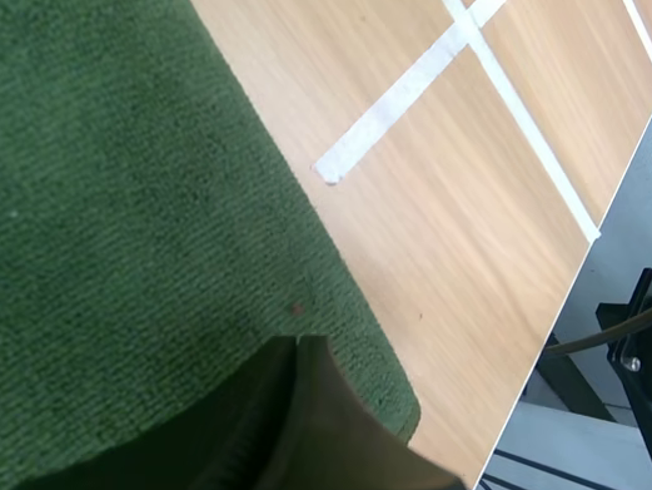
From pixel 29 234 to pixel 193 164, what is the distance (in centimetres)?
4.3

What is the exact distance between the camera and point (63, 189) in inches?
4.80

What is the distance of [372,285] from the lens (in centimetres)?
18.8

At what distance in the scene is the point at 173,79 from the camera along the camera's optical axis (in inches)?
5.35

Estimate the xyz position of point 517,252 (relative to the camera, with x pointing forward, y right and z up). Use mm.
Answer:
(237, 95, -4)

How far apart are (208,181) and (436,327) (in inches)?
4.62

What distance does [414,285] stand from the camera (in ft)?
0.656

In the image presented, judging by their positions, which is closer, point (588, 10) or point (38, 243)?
point (38, 243)

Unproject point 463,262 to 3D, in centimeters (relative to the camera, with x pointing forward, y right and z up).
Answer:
(21.6, 6.2, -0.8)

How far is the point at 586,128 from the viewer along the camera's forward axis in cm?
27.8

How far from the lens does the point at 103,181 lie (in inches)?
4.95

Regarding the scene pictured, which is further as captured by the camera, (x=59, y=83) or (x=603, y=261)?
(x=603, y=261)

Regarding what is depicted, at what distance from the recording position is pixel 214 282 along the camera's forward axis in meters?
0.136

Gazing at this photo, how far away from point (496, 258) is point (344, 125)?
0.100 metres

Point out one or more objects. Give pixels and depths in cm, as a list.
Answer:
- white tape lines (443, 54): 21.5 cm

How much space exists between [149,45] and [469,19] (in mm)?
159

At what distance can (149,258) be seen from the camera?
13.0 cm

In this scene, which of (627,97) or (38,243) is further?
(627,97)
